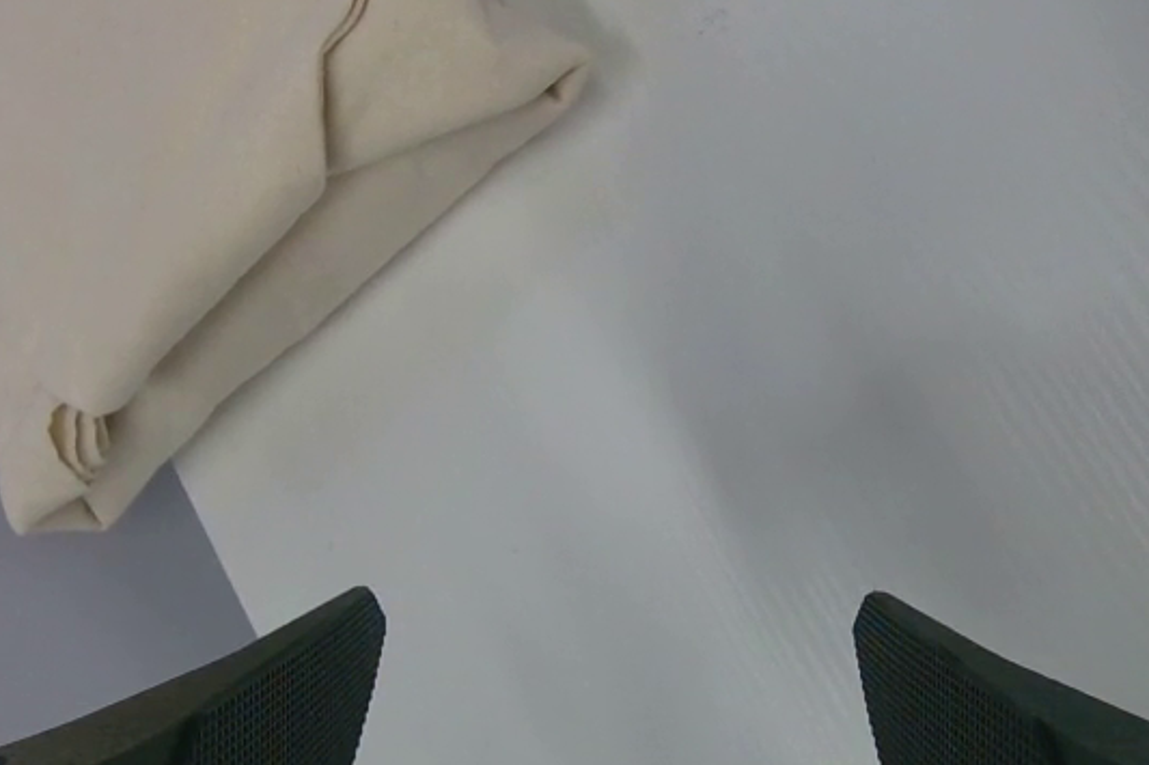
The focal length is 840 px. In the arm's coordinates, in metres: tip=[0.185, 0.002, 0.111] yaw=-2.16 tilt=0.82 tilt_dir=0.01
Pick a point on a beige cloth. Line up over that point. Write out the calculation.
Beige cloth: at (175, 156)
Going straight down, the gripper lands at: (807, 497)
Offset right in the picture ≈ -0.162 m
Offset up in the picture ≈ 0.091 m
Picture right, in the arm's axes = (cos(yaw), sin(yaw)) = (cos(-2.16), sin(-2.16)) = (-0.556, -0.831)
Picture up, in the arm's axes = (-sin(yaw), cos(yaw)) = (0.831, -0.556)
Move = offset right × picture right + offset up × picture up = -0.162 × (-0.556, -0.831) + 0.091 × (0.831, -0.556) = (0.166, 0.084) m
Target = tip + move = (0.185, 0.002) + (0.166, 0.084) = (0.351, 0.086) m
Length of the move = √(0.166² + 0.084²) = 0.186 m
Lined up before moving (within 0.02 m)? 0.186 ≥ 0.02, so no
